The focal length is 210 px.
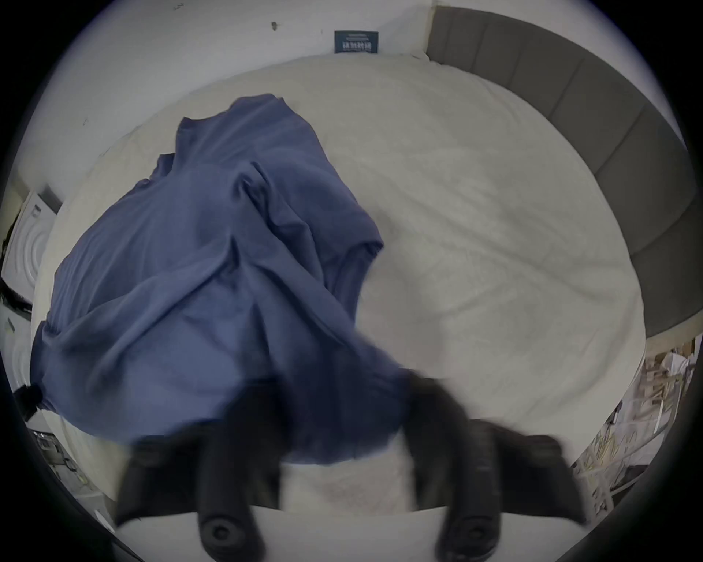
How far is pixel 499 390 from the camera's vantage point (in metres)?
0.103

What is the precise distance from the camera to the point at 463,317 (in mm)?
120

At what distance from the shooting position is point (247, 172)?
13.7cm

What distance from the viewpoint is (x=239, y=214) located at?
0.128m

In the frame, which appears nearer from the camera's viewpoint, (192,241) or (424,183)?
(192,241)

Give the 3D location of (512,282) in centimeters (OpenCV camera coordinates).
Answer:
(12.2, 0.0, 12.7)

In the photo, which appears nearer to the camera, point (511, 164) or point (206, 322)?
point (206, 322)

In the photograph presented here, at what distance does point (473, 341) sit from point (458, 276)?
1.75 inches

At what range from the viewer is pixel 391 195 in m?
0.150

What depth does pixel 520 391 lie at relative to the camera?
0.332 feet

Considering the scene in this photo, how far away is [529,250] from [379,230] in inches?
5.37

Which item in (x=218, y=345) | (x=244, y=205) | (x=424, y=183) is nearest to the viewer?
(x=218, y=345)

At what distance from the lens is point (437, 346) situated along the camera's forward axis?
4.49 inches

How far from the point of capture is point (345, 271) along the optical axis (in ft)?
0.415

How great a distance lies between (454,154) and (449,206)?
3.17 inches

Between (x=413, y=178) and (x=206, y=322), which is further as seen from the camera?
(x=413, y=178)

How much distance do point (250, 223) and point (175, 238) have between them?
0.077m

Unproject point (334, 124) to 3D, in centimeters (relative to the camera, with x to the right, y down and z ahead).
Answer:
(-1.9, -17.4, 18.8)

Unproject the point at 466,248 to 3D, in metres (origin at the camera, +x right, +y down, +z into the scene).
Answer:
(0.084, -0.024, 0.136)

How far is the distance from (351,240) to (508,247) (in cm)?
12.8

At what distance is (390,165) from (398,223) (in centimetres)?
6.3

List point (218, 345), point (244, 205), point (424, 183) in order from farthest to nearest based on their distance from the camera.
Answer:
point (424, 183)
point (244, 205)
point (218, 345)

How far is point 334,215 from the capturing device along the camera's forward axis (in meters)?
0.135
